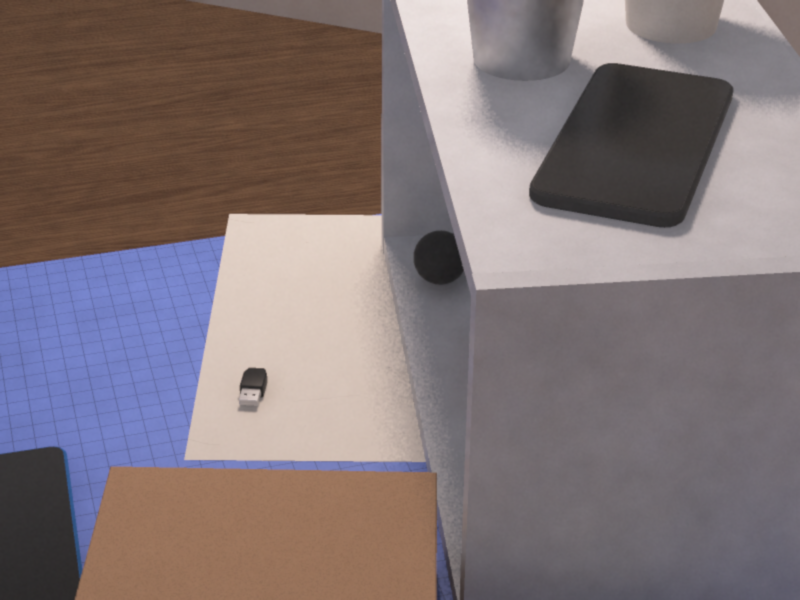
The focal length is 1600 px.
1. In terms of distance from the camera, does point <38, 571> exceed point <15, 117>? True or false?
false
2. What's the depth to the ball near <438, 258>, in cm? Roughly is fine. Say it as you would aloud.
one hundred eight centimetres
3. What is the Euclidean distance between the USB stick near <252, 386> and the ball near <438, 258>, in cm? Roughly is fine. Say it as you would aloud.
sixteen centimetres
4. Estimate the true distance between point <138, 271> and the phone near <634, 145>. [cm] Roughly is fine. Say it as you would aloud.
forty-five centimetres
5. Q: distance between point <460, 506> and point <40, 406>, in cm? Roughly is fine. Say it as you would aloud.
twenty-eight centimetres
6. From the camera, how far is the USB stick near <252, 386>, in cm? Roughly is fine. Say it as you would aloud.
one hundred two centimetres
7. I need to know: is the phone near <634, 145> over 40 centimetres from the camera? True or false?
true
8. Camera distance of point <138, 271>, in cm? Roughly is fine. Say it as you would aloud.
one hundred fourteen centimetres
